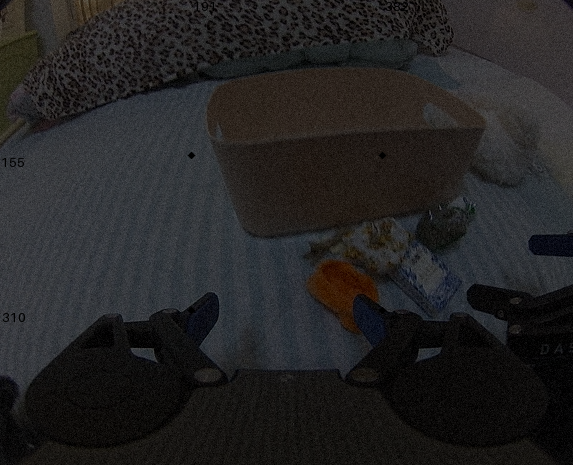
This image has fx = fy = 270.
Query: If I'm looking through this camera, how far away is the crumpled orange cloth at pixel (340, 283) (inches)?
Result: approx. 8.1 in
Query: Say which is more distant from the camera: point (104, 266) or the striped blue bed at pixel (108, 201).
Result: the striped blue bed at pixel (108, 201)
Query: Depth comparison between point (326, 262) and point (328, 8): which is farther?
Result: point (328, 8)
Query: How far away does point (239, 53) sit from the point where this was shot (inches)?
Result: approx. 23.0 in
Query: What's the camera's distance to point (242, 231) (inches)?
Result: approx. 10.8 in
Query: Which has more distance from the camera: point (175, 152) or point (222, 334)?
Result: point (175, 152)
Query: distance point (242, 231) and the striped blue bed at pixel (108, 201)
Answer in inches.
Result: approx. 8.4 in
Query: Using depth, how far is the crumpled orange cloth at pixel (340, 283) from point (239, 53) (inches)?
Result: approx. 26.0 in
